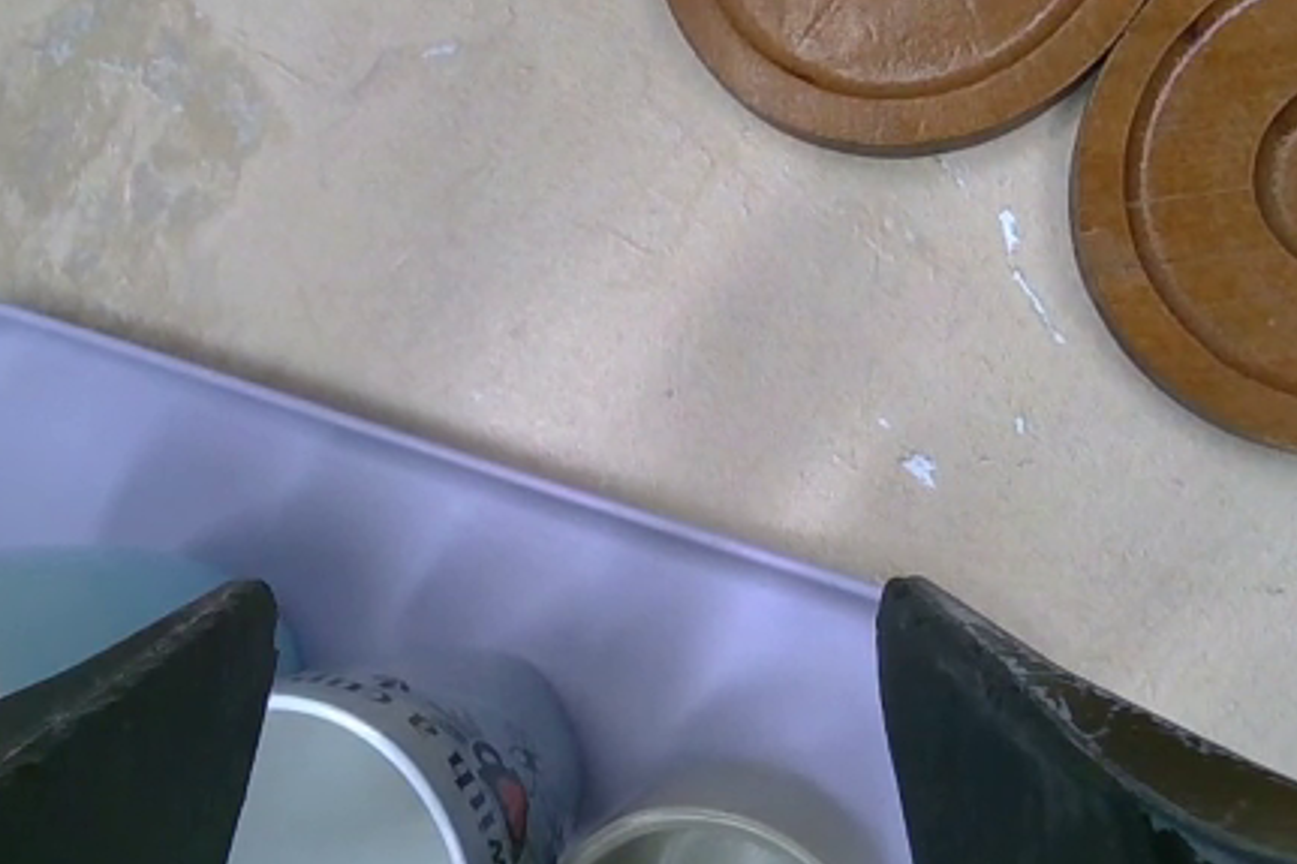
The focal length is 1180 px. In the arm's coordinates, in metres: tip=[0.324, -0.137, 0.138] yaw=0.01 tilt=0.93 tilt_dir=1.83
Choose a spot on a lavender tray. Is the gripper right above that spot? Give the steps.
Lavender tray: at (687, 642)
Where the gripper would land: (751, 554)
Error right in the image ≈ -0.016 m
Error up in the image ≈ -0.021 m
Image right, in the arm's axes = (cos(yaw), sin(yaw)) = (cos(0.01), sin(0.01)) = (1.000, 0.010)
Image up, in the arm's axes = (-sin(yaw), cos(yaw)) = (-0.010, 1.000)
Move = error right × image right + error up × image up = -0.016 × (1.000, 0.010) + (-0.021) × (-0.010, 1.000) = (-0.016, -0.021) m
New position = tip + move = (0.324, -0.137) + (-0.016, -0.021) = (0.308, -0.158) m
Length of the move = √((-0.016)² + (-0.021)²) = 0.026 m
Lined up (within 0.02 m)? 0.026 ≥ 0.02, so no
